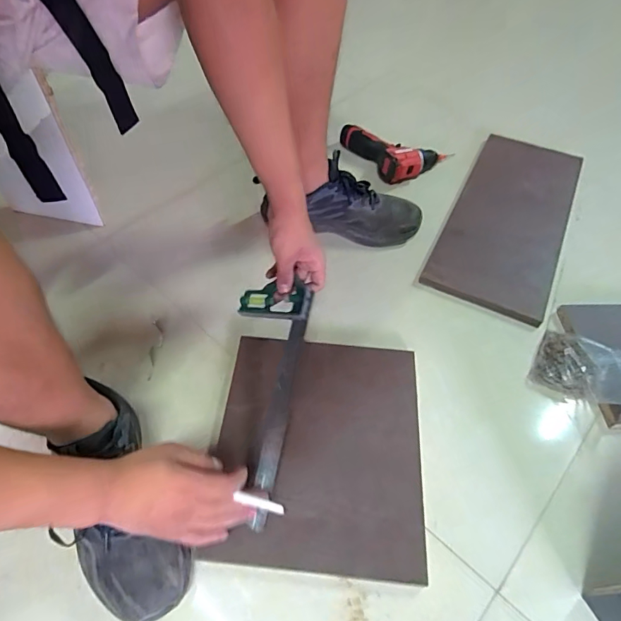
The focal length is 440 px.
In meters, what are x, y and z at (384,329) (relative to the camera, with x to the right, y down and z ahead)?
(0.119, 0.030, 0.699)

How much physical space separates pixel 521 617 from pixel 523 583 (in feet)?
0.110

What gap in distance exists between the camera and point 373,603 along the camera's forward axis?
1.565 ft

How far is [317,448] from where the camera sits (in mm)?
590

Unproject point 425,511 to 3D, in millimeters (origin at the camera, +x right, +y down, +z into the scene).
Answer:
(139, 243, 526)

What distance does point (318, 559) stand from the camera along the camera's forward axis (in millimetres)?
508

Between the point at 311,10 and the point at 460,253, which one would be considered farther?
the point at 460,253

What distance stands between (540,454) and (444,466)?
0.139 metres

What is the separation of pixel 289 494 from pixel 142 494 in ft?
0.675

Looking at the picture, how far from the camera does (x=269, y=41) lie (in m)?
0.446

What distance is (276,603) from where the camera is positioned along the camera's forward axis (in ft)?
1.566

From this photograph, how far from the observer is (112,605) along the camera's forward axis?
0.428 m

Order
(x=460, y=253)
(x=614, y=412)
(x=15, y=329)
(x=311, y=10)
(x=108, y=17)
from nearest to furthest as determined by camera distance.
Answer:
(x=15, y=329)
(x=108, y=17)
(x=311, y=10)
(x=614, y=412)
(x=460, y=253)

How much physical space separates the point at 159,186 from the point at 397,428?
0.660 m

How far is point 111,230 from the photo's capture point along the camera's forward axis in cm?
82.7

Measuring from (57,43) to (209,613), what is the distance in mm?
664

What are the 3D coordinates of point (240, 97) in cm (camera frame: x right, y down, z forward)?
(-7.5, -22.8, 46.6)

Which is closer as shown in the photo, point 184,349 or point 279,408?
point 279,408

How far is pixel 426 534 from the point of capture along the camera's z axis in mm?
515

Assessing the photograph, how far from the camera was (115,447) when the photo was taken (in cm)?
46.1

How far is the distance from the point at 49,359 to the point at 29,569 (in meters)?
0.302

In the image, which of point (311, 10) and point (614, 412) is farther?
point (614, 412)

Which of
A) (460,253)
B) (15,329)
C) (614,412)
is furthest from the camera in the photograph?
(460,253)
